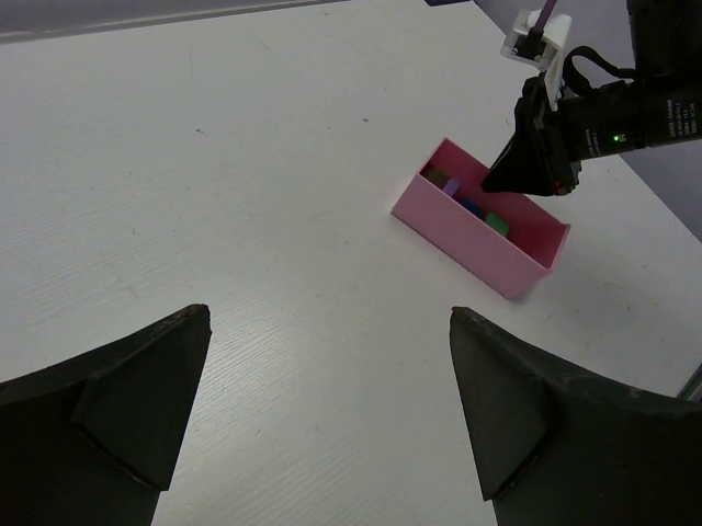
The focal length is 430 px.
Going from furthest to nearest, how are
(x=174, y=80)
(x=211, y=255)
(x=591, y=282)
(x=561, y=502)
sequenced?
(x=591, y=282), (x=174, y=80), (x=211, y=255), (x=561, y=502)

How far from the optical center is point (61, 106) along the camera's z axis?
0.429 meters

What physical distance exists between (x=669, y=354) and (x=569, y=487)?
0.586 meters

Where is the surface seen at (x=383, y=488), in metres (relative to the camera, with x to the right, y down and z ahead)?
(0.034, 0.184, 0.357)

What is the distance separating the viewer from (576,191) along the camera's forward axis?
2.010 feet

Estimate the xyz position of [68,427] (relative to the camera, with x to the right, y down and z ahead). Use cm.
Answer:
(-4.8, 2.8, 7.5)

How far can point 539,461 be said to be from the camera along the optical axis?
0.081 m

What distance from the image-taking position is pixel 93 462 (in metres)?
0.083

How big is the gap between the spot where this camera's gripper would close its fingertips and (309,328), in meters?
0.256

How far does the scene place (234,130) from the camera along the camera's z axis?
478 mm

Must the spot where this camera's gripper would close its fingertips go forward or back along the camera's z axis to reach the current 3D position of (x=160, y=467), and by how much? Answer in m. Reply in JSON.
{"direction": "back", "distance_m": 0.037}

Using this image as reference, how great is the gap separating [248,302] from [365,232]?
0.151 meters

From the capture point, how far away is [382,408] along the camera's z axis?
1.271 ft

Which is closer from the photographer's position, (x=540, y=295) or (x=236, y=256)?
(x=236, y=256)

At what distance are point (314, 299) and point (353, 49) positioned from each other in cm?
39.1

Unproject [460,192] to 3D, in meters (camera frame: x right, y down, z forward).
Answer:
(0.137, -0.087, 0.502)

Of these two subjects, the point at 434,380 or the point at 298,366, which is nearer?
the point at 298,366

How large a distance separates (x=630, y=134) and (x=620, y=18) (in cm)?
46.1

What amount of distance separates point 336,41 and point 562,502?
641mm

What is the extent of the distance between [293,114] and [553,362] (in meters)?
0.481

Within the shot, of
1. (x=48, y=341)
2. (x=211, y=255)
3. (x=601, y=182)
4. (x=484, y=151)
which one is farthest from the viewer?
(x=601, y=182)

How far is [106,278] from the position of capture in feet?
1.204

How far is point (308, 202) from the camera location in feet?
1.526

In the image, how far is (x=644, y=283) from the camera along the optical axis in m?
0.568

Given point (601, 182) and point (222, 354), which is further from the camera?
point (601, 182)

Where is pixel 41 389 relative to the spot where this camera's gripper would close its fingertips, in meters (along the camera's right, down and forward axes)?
(-0.048, 0.005, -0.074)

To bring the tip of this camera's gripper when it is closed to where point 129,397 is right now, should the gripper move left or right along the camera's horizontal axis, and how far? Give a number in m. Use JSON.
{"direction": "left", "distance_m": 0.042}
